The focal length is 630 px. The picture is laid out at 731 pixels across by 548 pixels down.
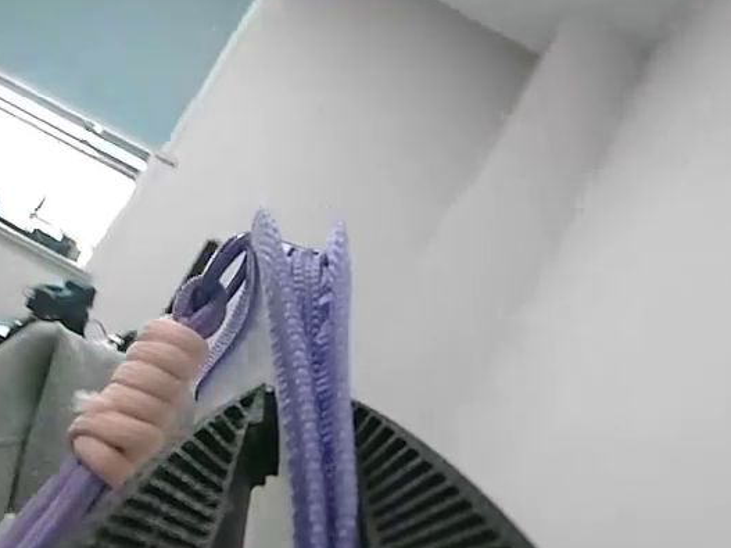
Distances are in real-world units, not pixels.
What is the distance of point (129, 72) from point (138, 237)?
2.032 feet

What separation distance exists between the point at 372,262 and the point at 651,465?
1185 millimetres

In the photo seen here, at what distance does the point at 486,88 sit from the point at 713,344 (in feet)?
4.67

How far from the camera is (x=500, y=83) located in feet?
6.88

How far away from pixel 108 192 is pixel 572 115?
158.1 centimetres

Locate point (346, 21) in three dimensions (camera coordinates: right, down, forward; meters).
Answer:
(-0.068, -0.869, 2.185)

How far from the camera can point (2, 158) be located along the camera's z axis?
2246 millimetres

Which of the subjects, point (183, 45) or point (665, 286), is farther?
point (183, 45)

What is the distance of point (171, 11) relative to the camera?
2.19 meters

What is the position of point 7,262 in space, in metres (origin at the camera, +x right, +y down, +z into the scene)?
(-1.235, -0.038, 2.124)

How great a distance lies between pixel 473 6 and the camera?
216.0 centimetres

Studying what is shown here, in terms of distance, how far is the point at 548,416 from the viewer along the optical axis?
1.15 meters

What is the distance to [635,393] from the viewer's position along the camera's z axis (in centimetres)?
94.6

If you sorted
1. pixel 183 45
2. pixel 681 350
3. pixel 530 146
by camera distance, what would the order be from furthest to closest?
pixel 183 45, pixel 530 146, pixel 681 350

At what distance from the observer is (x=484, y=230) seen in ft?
5.66

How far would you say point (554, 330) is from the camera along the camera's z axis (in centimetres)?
134.3

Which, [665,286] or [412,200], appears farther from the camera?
[412,200]
